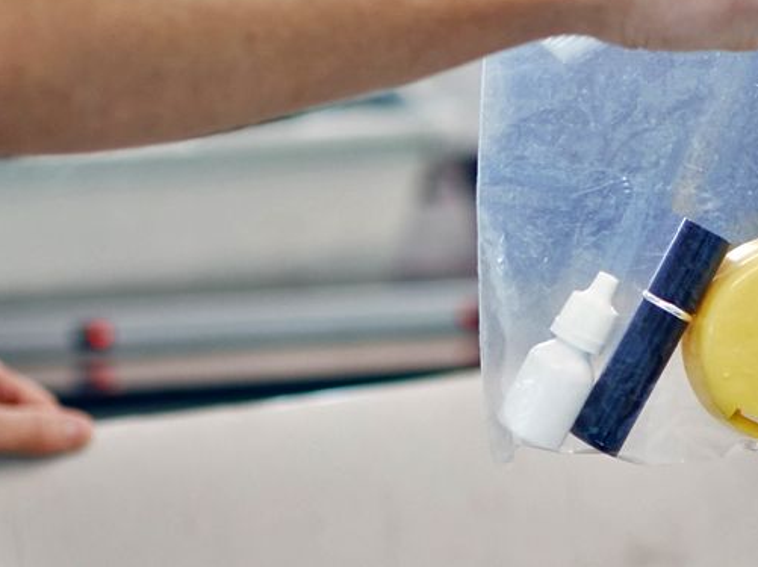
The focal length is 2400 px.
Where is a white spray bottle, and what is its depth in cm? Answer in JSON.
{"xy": [560, 368], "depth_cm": 76.9}
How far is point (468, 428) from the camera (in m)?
0.998
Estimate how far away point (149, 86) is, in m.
0.654
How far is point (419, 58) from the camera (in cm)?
68.0
